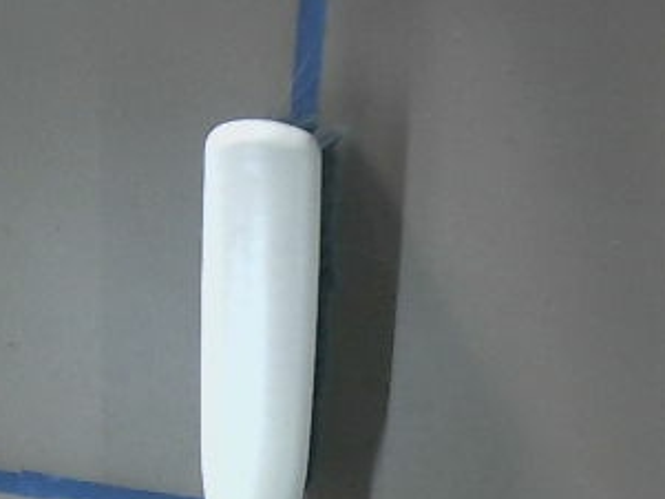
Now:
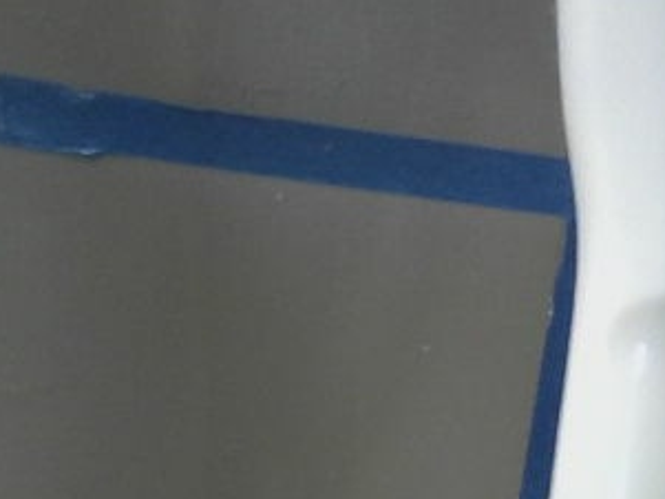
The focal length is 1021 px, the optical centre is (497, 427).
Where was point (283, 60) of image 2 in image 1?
[137, 469]
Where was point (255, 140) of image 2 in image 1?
[126, 498]
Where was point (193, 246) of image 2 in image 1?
out of view
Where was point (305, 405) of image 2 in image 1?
out of view
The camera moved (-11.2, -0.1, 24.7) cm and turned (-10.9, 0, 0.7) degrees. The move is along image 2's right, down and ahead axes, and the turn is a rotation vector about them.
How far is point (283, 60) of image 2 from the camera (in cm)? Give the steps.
Match in image 1: (137, 469)
Lens distortion: small
Corrected for the turn = (137, 469) rotated by (10.9, 0, -0.7) degrees = (133, 278)
Parallax in y = 278 - 60 = 218 px
Pixels from centre = 278 - 427 = -149 px
Depth = (focal length * move down - pixels from centre * move ahead) / parallax = (1021 * (-0.1) - (-149) * 24.7) / 218 = (-102.1 - (-3680.3)) / 218 = 3578.2 / 218 = 16.4 cm
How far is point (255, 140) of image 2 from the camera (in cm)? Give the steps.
Match in image 1: (126, 498)
Lens distortion: small
Corrected for the turn = (126, 498) rotated by (10.9, 0, -0.7) degrees = (124, 308)
Parallax in y = 308 - 140 = 168 px
Pixels from centre = 308 - 427 = -119 px
Depth = (focal length * move down - pixels from centre * move ahead) / parallax = (1021 * (-0.1) - (-119) * 24.7) / 168 = (-102.1 - (-2939.3)) / 168 = 2837.2 / 168 = 16.9 cm
